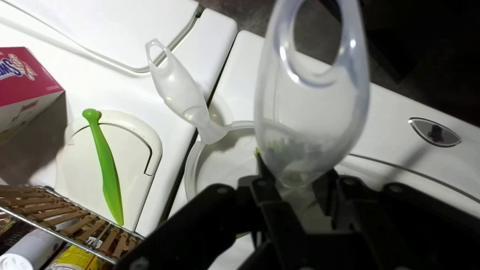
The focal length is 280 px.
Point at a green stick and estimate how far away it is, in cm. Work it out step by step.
Position in the image: (108, 171)
Edge pixels: (90, 108), (121, 225)
Apparent size = sqrt((121 - 90)^2 + (225 - 108)^2) = 121 px
Real size: about 17.5 cm
Depth = focal length * real size / apparent size = 280 * 17.5 / 121 = 40.5 cm
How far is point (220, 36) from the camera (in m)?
0.397
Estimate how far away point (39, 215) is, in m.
0.315
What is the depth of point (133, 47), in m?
0.369
